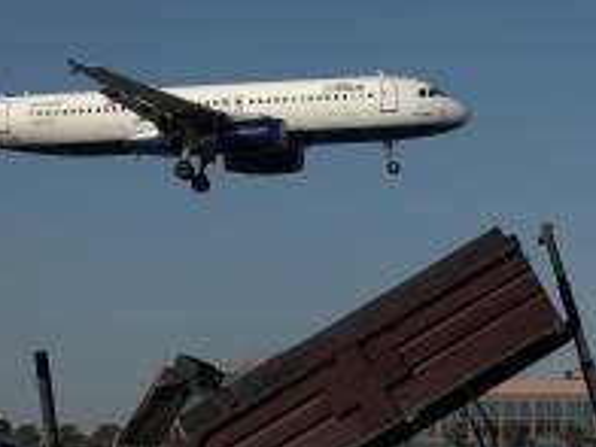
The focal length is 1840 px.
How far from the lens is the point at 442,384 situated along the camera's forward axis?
15.9 meters

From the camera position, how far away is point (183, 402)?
55.5ft

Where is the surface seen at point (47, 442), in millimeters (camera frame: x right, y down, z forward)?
(-2374, 2073, 17358)

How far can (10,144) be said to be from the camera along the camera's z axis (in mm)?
55132

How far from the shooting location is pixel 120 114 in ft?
171

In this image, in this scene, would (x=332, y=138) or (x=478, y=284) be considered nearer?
(x=478, y=284)

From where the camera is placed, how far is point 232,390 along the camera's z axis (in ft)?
53.0

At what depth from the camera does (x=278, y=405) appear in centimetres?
1610

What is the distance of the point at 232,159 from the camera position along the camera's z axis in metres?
49.1

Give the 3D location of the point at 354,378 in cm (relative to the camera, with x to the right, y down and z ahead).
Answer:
(49, 135, 1598)

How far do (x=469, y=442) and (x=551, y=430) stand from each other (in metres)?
0.78

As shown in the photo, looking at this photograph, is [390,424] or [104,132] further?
[104,132]

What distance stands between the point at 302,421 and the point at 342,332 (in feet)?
2.79

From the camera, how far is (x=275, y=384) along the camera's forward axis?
16.0 meters

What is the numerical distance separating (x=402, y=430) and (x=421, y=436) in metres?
0.52

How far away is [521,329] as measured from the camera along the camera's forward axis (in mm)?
15982

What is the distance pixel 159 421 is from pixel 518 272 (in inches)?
144

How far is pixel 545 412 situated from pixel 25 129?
3876cm

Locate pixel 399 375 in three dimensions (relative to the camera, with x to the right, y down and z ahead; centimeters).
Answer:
(89, 132, 1594)

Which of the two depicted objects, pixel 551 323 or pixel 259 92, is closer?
pixel 551 323

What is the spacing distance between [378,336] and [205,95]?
3626cm
